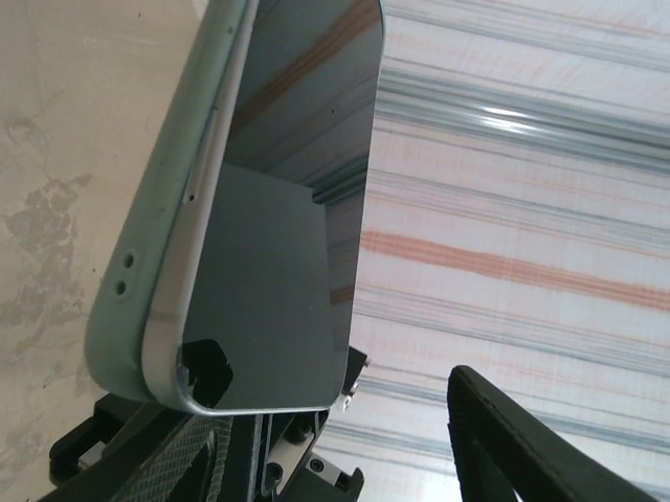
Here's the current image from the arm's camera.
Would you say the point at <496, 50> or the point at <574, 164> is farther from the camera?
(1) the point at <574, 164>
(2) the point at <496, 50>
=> 1
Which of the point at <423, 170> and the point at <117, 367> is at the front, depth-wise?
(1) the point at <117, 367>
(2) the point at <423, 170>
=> 1
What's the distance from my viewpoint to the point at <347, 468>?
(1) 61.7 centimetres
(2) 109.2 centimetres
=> 1
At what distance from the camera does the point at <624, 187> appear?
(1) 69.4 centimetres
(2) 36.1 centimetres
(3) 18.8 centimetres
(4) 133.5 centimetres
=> 1
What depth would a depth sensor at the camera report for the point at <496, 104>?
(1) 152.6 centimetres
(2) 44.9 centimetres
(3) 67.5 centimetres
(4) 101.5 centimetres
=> 3
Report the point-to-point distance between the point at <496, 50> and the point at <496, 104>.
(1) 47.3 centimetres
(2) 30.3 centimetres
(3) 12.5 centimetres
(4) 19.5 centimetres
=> 3
